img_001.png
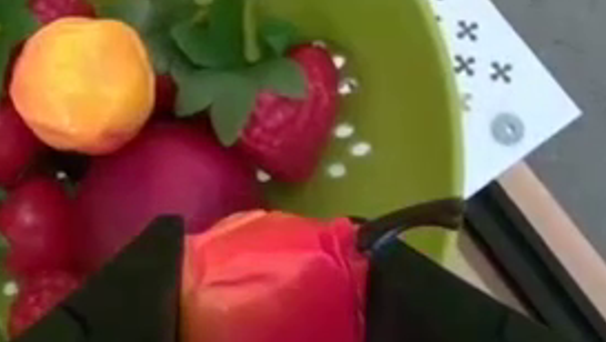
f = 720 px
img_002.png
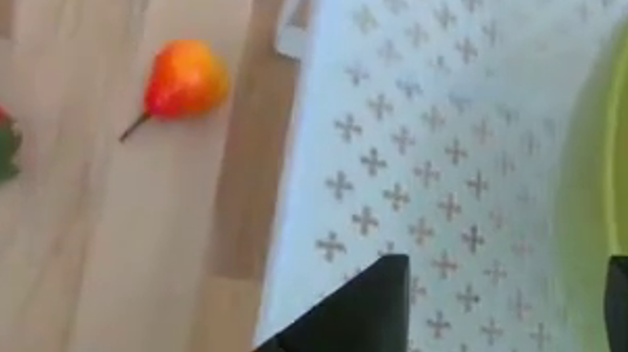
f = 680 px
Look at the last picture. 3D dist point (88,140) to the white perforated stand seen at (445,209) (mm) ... 176
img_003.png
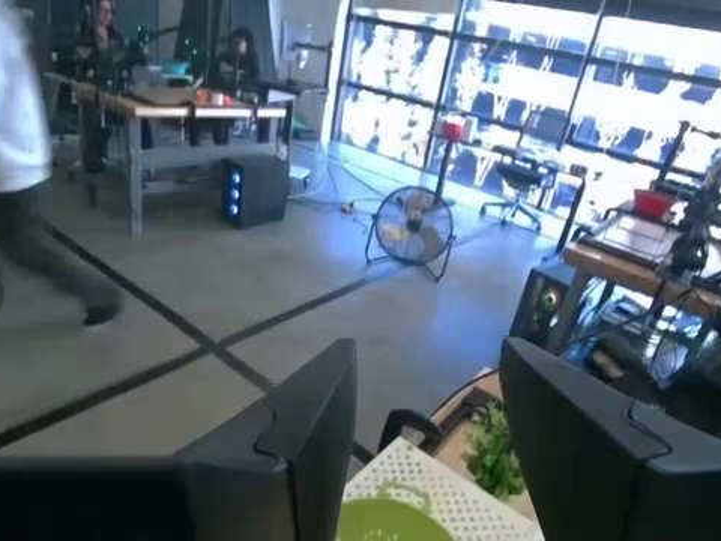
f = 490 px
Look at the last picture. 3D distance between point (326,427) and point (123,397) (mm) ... 2247
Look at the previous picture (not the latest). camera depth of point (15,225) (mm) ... 291
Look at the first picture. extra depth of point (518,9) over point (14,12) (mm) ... 1130
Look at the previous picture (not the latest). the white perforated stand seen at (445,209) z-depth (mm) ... 184
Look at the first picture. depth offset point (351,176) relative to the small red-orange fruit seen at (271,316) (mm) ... 78
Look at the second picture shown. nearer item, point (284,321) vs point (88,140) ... point (284,321)
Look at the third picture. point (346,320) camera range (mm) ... 2871
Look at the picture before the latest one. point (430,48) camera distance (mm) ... 192
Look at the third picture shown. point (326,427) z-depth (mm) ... 72
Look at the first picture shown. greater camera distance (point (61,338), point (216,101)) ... point (216,101)
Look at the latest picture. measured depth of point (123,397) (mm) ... 2041
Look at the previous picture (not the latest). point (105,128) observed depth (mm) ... 305
